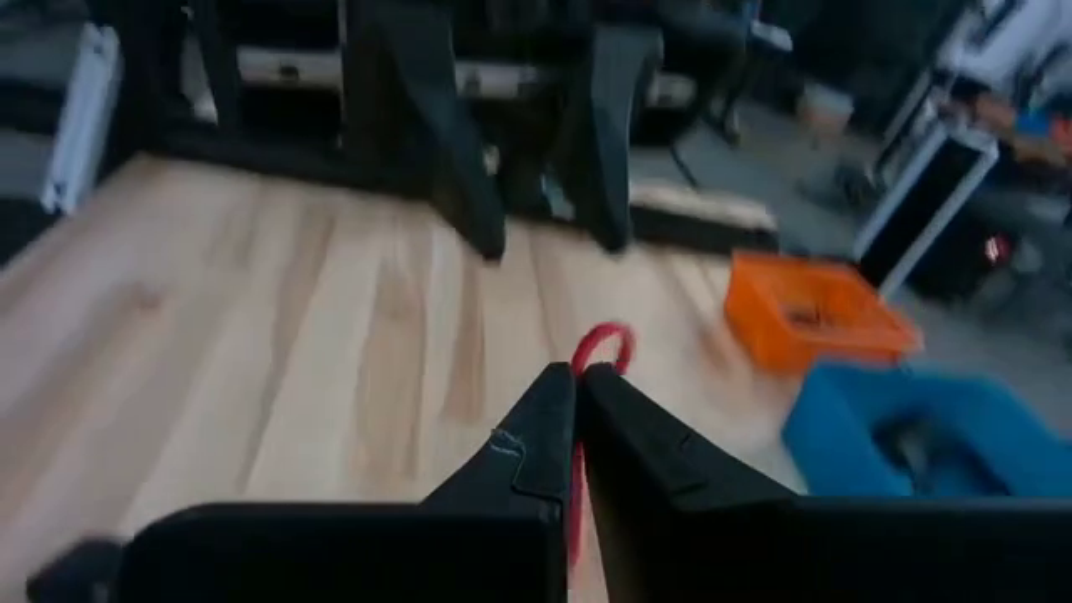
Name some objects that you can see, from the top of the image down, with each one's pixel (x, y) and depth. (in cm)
- orange plastic bin: [789, 314], 56.2 cm
- blue plastic bin: [829, 431], 36.3 cm

